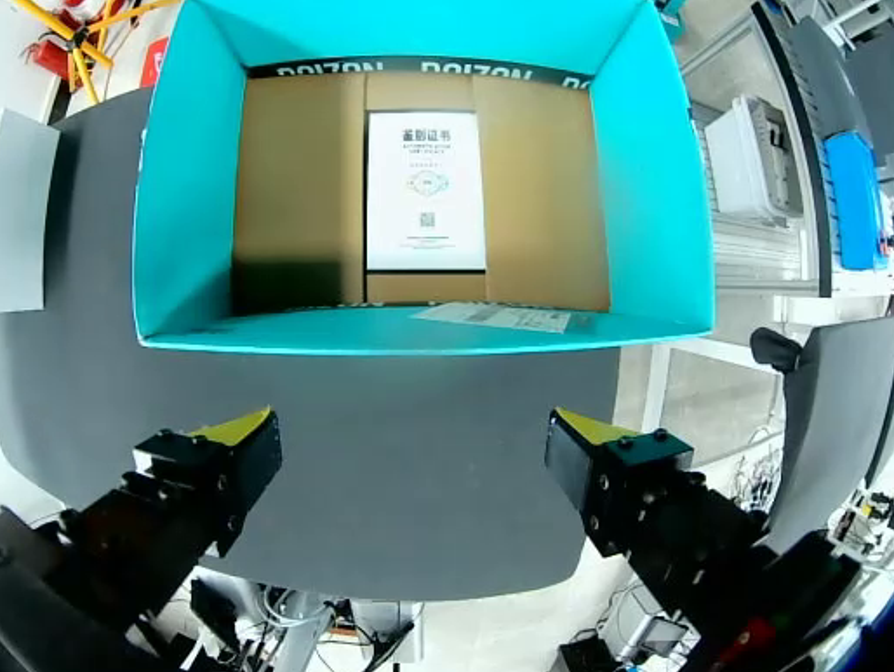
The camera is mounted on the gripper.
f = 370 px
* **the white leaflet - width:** 112 mm
